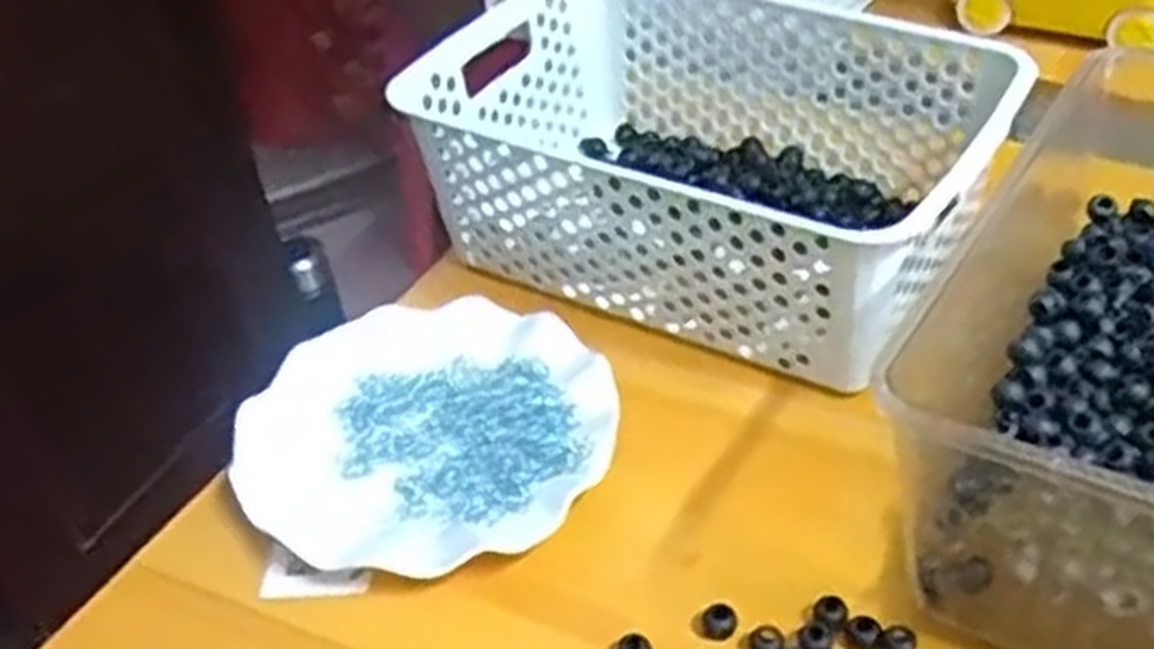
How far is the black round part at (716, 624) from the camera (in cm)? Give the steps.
Opposite edges: (694, 621), (738, 621)
Real size ≈ 2.0 cm
Apparent size = 738 - 694 = 44 px
Focal length ≈ 1220 px
Depth = focal length · real size / apparent size = 1220 · 2.0 / 44 = 55.5 cm
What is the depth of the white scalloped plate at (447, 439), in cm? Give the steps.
Opposite edges: (233, 436), (617, 436)
Real size ≈ 19.4 cm
Apparent size = 617 - 233 = 384 px
Depth = focal length · real size / apparent size = 1220 · 19.4 / 384 = 61.6 cm
